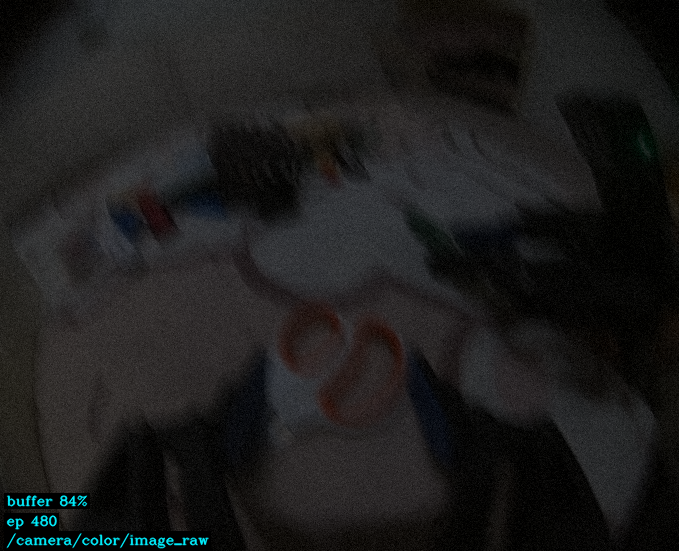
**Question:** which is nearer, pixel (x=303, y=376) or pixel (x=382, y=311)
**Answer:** Pixel (x=303, y=376).

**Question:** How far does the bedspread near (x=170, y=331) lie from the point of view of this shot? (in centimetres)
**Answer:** 12.0 centimeters.

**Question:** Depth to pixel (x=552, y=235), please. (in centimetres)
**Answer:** 12.6 centimeters.

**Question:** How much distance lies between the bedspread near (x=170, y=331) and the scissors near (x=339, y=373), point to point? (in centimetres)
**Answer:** 9.3 centimeters.

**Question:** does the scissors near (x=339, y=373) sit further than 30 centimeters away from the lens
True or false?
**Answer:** False.

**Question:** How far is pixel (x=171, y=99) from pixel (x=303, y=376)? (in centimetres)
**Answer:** 67.3 centimeters.

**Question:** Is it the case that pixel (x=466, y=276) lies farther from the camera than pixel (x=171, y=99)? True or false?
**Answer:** False.

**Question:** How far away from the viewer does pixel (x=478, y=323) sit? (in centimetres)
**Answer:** 12.5 centimeters.

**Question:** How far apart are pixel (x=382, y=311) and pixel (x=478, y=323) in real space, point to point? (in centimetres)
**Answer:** 5.4 centimeters.

